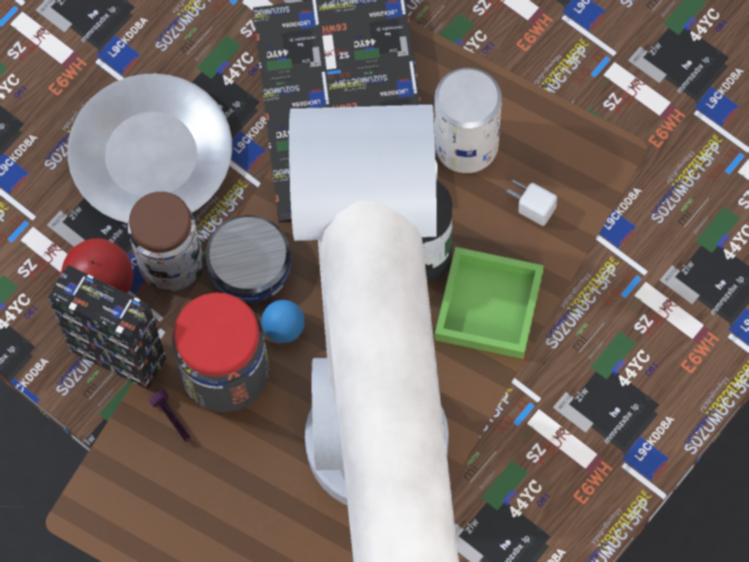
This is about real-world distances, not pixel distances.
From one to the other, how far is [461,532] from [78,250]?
1.548ft

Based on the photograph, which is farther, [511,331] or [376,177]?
[511,331]

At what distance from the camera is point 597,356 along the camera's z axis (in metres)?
2.499

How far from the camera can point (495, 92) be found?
2.468m

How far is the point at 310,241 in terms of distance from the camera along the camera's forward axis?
2548mm

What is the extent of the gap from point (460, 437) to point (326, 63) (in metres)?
0.421

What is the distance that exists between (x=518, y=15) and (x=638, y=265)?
1.003 feet

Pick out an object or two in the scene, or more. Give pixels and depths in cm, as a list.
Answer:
- plate (149, 144): 258.5 cm
- tray (489, 303): 251.7 cm

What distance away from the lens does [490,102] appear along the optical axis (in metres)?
2.464

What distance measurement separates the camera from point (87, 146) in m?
2.577

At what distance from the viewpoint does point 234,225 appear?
2.518m

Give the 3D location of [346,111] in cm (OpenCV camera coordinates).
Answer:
(-2.2, -13.7, 201.7)

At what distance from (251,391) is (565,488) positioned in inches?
12.71

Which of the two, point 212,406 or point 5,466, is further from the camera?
point 5,466

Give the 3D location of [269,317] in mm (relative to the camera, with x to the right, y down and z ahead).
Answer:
(-105, 37, 2479)

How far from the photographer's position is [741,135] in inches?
101.57

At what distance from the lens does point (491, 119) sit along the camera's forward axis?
8.079 ft
